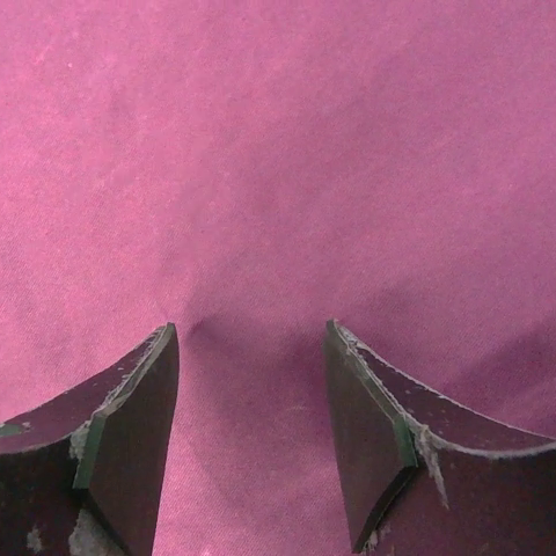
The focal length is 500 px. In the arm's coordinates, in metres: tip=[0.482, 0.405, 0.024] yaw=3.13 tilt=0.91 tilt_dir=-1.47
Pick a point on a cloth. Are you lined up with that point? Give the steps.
Cloth: pixel (72, 173)
Where the gripper would land if lowered straight down: (252, 334)
Error right in the picture: about -0.061 m
Error up in the picture: about 0.052 m
Picture right, in the arm's axes = (cos(yaw), sin(yaw)) = (cos(3.13), sin(3.13)) = (-1.000, 0.012)
Picture up, in the arm's axes = (-sin(yaw), cos(yaw)) = (-0.012, -1.000)
Move = error right * picture right + error up * picture up = -0.061 * (-1.000, 0.012) + 0.052 * (-0.012, -1.000) = (0.060, -0.053) m
New position = tip + move = (0.482, 0.405) + (0.060, -0.053) = (0.542, 0.352) m
Distance to move = sqrt(0.060^2 + (-0.053)^2) = 0.080 m
Lined up (within 0.02 m)? 0.080 >= 0.02, so no
